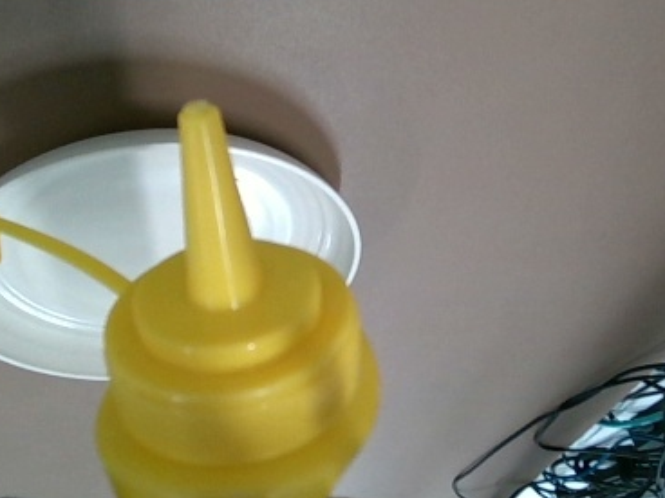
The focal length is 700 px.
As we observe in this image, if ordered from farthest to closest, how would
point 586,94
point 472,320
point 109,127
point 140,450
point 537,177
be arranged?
point 472,320, point 537,177, point 586,94, point 109,127, point 140,450

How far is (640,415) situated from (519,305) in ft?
1.276

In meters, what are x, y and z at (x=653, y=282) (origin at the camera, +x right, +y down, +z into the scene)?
(0.243, 0.025, 0.531)

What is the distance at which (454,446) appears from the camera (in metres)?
0.768

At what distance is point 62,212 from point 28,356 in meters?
0.107

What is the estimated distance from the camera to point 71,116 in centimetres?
27.4

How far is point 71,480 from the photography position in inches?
23.44

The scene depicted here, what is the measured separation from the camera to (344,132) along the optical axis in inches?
12.59

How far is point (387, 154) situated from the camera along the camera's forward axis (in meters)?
0.339

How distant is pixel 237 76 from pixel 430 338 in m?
0.300

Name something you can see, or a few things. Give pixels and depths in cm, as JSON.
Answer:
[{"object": "bottle", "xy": [234, 359], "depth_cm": 9.2}]

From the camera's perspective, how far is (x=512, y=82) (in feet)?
1.041

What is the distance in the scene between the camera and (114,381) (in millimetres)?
96

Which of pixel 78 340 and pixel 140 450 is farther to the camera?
pixel 78 340

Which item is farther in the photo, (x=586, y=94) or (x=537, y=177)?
(x=537, y=177)

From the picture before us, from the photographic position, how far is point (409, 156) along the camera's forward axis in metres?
0.344

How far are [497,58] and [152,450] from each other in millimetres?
255

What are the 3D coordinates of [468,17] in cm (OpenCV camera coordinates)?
(5.6, -9.5, 28.1)
